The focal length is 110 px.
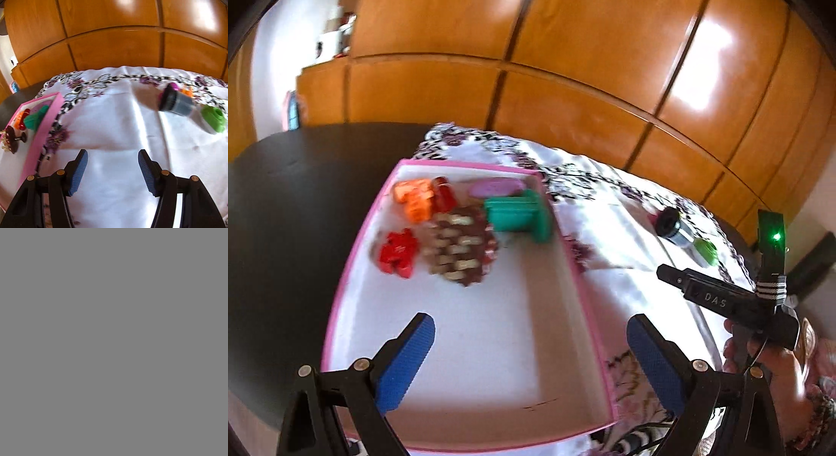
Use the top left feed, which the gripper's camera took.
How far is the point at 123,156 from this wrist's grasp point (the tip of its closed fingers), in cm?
2.8

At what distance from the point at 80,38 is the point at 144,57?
0.277 metres

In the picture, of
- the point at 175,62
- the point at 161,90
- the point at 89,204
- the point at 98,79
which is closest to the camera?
the point at 89,204

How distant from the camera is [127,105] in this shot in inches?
8.74

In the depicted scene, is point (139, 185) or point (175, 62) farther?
point (175, 62)

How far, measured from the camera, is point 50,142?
17.9 centimetres

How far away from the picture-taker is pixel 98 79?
322 mm

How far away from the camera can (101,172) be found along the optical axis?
13.1cm

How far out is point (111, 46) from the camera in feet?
1.211

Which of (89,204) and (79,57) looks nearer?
(89,204)

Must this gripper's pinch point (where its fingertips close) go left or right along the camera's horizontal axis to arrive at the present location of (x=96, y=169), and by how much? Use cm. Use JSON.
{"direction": "left", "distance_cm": 2.4}

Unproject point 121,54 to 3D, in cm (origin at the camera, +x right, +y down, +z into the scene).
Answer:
(2.9, -24.3, 39.3)

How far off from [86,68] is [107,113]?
0.337m

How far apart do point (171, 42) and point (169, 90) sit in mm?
310

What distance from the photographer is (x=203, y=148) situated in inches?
5.24

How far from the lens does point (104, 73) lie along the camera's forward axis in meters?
0.344

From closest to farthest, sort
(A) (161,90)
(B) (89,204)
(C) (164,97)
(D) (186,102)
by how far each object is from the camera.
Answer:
(B) (89,204) < (D) (186,102) < (C) (164,97) < (A) (161,90)

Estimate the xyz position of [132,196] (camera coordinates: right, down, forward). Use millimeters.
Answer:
(23, 101, 103)

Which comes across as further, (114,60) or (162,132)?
(114,60)

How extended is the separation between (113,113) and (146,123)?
0.066m

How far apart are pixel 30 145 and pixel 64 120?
0.101 meters

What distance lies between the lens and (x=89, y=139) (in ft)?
0.568

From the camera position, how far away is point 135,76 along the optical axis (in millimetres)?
312

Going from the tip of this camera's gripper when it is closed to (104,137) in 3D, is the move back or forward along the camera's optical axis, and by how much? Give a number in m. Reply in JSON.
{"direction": "forward", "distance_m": 0.047}

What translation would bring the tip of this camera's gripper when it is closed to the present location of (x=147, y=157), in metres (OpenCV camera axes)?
(0.034, -0.004, -0.030)

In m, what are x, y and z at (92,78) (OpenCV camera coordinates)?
(-0.068, -0.115, 0.332)

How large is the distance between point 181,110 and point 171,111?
0.022 m
